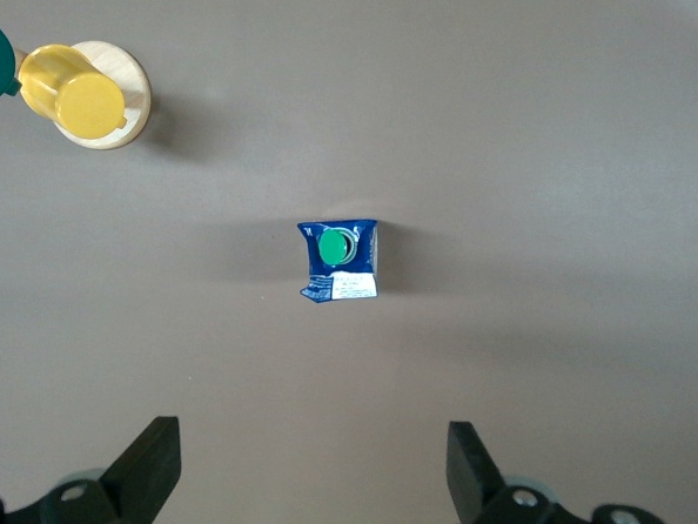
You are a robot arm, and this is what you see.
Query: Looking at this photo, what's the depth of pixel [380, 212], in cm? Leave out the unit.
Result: 59
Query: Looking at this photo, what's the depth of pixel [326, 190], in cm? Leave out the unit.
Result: 59
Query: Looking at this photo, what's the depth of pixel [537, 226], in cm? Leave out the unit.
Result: 58
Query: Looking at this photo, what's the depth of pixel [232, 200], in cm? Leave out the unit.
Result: 59
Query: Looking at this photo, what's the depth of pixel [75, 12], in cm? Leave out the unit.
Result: 57
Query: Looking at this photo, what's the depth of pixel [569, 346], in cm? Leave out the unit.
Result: 60
